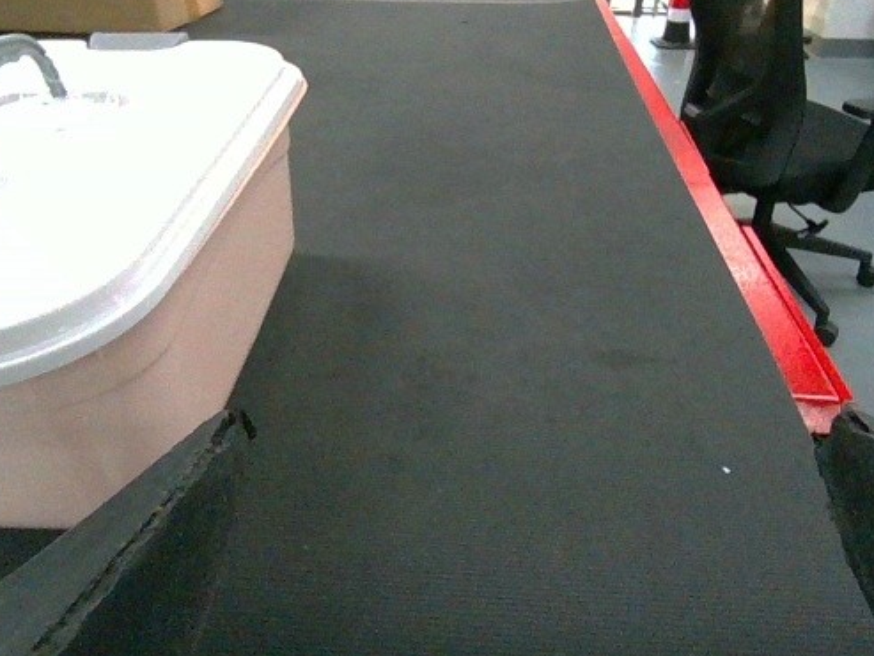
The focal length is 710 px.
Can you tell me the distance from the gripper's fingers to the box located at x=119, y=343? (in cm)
22.6

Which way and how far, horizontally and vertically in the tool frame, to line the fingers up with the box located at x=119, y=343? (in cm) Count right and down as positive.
[-14.5, 9.2]

